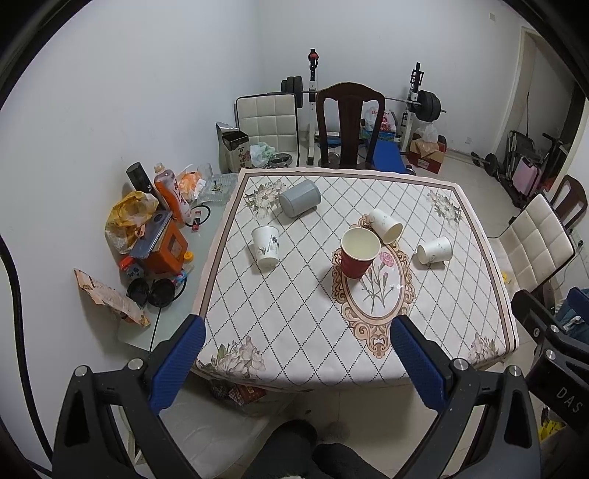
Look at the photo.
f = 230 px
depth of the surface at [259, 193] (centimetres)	74.6
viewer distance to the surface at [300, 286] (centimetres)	54.2
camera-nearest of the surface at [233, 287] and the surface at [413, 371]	surface at [413, 371]
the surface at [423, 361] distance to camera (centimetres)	7.3
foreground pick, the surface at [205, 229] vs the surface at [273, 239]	surface at [273, 239]
